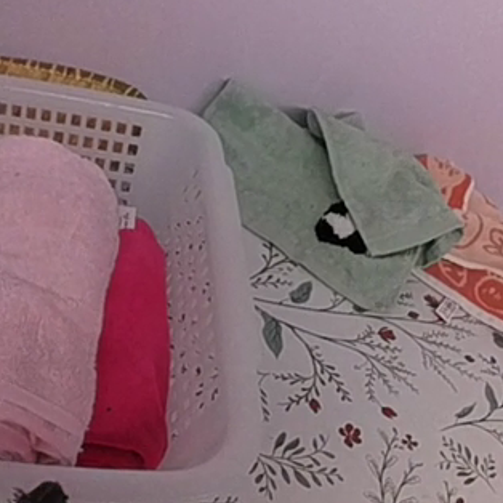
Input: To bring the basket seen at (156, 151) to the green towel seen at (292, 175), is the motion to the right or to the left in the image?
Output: Right.
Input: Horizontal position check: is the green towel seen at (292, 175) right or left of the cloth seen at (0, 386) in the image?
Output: Right.
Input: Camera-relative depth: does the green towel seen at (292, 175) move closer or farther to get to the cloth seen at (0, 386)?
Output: Closer.
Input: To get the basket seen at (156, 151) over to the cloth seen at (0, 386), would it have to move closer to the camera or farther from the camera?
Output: Closer.
